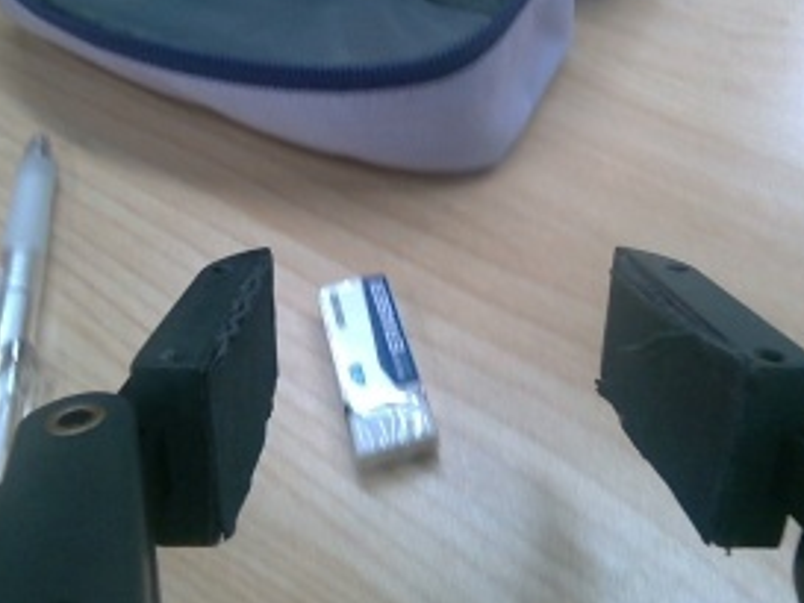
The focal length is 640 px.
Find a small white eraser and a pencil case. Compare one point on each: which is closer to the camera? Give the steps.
Small white eraser: at (378, 372), depth ≈ 14.1 cm
Pencil case: at (295, 33), depth ≈ 23.1 cm
Depths: 14.1 < 23.1
Answer: small white eraser
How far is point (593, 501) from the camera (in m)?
0.131
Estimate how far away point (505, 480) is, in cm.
13.5
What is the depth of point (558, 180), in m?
0.188
